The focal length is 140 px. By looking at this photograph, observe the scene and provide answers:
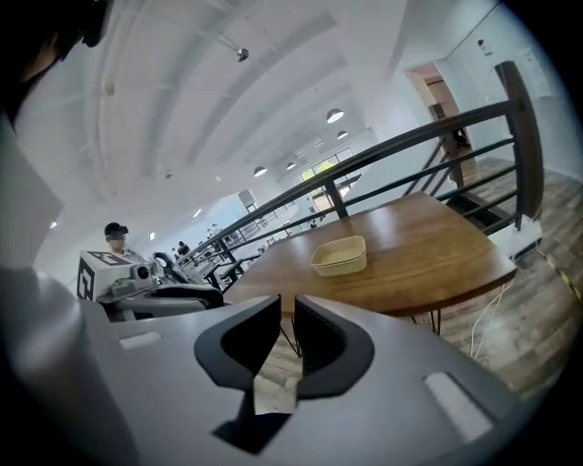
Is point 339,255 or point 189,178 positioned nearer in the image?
point 339,255

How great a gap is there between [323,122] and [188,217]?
586.0cm

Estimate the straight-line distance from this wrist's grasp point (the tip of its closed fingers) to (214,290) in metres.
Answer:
0.09

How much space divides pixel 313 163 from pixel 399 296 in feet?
20.25

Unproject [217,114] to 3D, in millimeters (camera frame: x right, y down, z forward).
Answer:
(-1797, -2893, 2591)

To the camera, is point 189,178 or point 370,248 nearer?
point 370,248

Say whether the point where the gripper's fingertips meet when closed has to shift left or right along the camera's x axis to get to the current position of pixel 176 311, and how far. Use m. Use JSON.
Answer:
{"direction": "left", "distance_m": 0.095}

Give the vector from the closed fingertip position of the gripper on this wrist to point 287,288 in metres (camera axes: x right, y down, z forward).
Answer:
(0.000, 0.151, 0.358)

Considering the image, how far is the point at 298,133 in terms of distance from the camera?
15.391 ft

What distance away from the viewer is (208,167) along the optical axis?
4298mm

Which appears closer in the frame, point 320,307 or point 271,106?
point 320,307

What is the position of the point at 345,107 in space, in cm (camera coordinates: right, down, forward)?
(203.6, -444.4, 381.3)

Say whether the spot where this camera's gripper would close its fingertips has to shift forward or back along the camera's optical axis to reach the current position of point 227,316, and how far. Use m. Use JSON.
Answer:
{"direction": "back", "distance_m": 0.046}

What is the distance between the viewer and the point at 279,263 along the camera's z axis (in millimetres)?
681

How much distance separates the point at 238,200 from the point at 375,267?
5291mm

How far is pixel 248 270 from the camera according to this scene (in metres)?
0.80

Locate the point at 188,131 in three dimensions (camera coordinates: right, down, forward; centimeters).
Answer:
(-254.4, -248.4, 254.8)

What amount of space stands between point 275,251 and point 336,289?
1.858 feet

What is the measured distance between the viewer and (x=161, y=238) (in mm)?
3439

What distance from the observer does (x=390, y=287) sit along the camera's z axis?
258 mm

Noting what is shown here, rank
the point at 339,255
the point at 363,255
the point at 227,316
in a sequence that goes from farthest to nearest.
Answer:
the point at 339,255
the point at 363,255
the point at 227,316

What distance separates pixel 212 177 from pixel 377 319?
5585 millimetres

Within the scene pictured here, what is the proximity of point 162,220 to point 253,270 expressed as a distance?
4.67 meters

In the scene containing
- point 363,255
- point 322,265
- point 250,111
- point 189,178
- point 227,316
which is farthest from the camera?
point 189,178

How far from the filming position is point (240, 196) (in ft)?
16.47

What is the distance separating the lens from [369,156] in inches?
24.39

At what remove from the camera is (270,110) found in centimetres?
327.9
